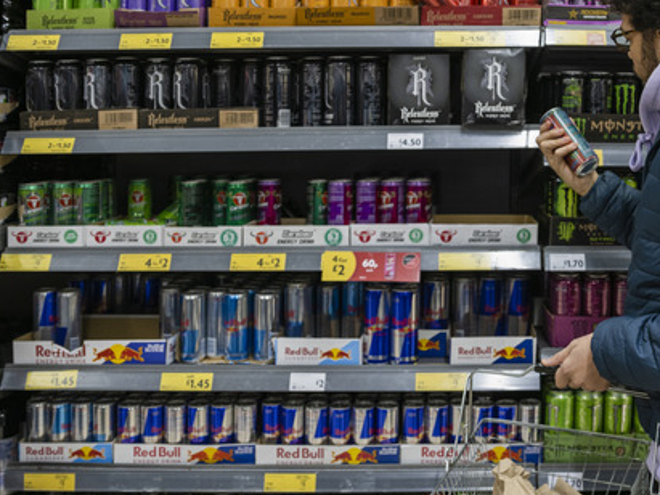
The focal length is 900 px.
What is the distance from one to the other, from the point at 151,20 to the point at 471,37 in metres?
0.94

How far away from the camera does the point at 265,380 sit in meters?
2.69

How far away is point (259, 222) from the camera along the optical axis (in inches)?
110

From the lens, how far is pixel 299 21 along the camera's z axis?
106 inches

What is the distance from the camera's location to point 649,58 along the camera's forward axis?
67.6 inches

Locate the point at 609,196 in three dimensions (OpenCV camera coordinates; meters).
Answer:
(0.68, -0.12, 2.12)

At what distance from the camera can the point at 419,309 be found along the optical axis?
9.02 feet

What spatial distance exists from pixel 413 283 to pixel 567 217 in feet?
1.64

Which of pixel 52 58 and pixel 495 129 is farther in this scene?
pixel 52 58

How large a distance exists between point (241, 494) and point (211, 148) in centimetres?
109

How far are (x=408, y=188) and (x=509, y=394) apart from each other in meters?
0.71

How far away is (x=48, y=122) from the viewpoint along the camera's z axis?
9.14ft

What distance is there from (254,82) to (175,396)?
992mm

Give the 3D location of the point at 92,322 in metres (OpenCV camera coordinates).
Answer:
(-0.73, 0.23, 2.88)

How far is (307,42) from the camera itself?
2621 millimetres

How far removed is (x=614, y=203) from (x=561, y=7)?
72 centimetres

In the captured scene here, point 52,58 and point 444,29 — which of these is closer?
point 444,29

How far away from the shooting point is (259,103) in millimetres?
2730

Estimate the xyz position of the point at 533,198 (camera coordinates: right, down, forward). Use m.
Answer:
(0.73, -0.18, 3.18)

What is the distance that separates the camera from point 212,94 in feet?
9.12
